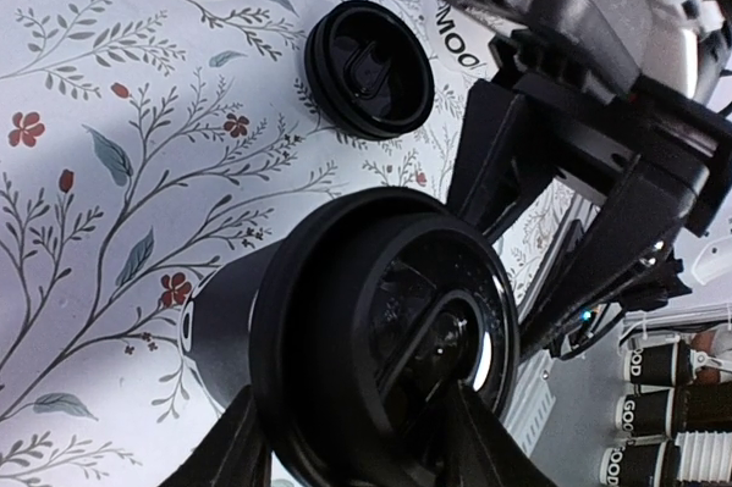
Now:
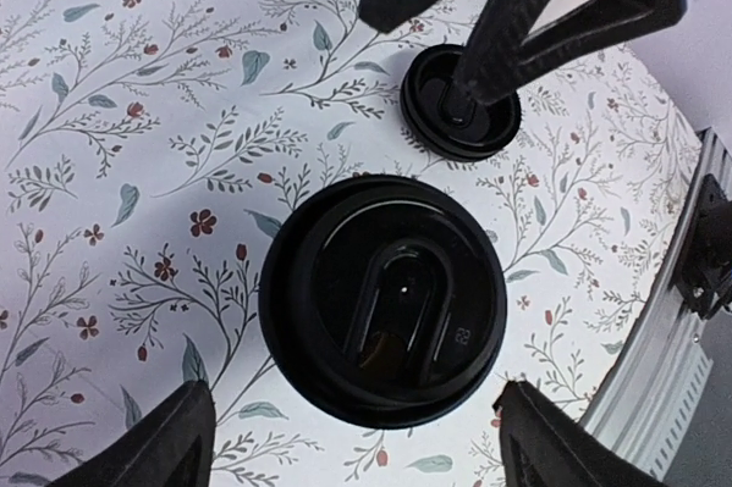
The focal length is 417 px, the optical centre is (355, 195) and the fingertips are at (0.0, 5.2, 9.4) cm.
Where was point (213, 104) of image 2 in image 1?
out of view
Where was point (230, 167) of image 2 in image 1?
[80, 65]
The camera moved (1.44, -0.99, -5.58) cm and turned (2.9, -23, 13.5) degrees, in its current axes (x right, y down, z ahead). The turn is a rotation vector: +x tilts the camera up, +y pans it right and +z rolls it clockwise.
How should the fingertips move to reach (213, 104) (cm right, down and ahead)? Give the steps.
Match in image 1: out of view, so can't triangulate
Depth by eye ≈ 26.4 cm
Right of the camera ≈ -9.5 cm
Down from the camera ≈ -6.1 cm
Offset = (right, down, depth) - fingertips = (-9.5, -6.1, 26.4) - (0.0, 5.2, 9.4) = (-9.5, -11.3, 17.0) cm
If I closed now, would that point be between the fingertips? no
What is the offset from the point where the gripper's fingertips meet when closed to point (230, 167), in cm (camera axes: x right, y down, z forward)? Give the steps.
Match in image 1: (80, 65)
Lens distortion: too large to triangulate
Depth by eye ≈ 25.2 cm
Right of the camera ≈ -7.8 cm
Down from the camera ≈ -1.7 cm
Offset = (right, down, depth) - fingertips = (-7.8, -1.7, 25.2) - (0.0, 5.2, 9.4) = (-7.8, -6.9, 15.8) cm
If I closed now, would that point be between the fingertips? no
